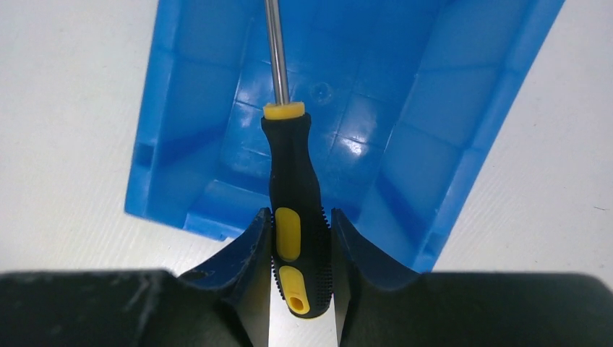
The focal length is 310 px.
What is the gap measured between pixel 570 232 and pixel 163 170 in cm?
32.4

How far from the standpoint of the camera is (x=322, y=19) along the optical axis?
0.741 feet

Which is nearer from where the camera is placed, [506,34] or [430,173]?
[506,34]

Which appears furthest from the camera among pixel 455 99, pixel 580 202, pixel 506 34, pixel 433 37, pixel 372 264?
pixel 580 202

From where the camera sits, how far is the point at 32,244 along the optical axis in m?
0.285

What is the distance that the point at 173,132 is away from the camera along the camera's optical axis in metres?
0.158

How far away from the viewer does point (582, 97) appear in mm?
235

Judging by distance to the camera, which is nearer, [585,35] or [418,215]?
[418,215]

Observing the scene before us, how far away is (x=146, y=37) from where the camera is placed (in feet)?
0.765

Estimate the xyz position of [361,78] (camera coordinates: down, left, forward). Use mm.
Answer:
(-74, -41, 237)

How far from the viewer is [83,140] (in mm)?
257

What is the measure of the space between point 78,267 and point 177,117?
231mm

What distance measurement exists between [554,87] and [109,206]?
14.75 inches

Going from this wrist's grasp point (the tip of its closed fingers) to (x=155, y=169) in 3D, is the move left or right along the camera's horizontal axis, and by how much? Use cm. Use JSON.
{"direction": "left", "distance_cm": 7.3}

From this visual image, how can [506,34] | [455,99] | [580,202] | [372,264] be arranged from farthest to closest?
[580,202] → [455,99] → [506,34] → [372,264]

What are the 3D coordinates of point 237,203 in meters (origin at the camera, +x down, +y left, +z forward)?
(0.021, 0.055, 0.245)

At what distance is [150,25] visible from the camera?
231mm

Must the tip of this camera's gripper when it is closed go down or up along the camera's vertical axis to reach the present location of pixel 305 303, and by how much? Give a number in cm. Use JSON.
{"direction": "down", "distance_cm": 4.0}

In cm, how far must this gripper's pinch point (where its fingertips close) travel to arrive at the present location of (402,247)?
6.3

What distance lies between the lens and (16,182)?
0.881 feet

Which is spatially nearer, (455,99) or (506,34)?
(506,34)

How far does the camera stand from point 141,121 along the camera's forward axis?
14.0cm

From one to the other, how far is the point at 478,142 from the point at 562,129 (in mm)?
165

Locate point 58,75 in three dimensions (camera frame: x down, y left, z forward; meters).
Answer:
(-0.079, 0.196, 0.243)

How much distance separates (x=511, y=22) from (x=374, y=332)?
0.142 meters

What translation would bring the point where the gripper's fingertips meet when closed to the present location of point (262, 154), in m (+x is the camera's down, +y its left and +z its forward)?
(-0.036, 0.035, 0.105)

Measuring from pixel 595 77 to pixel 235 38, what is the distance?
26.3 cm
